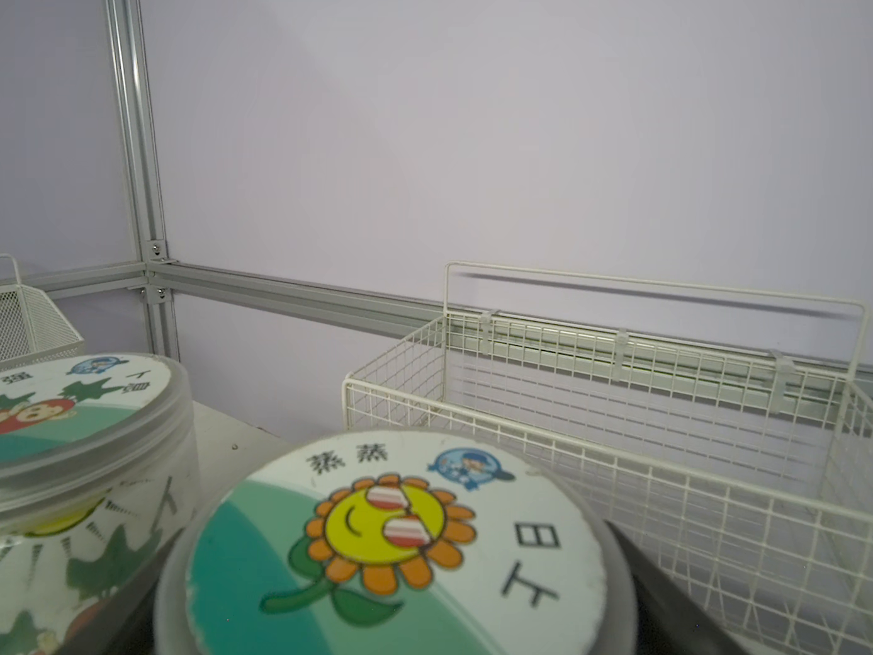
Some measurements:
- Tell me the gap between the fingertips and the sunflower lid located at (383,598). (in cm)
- 3.6 cm
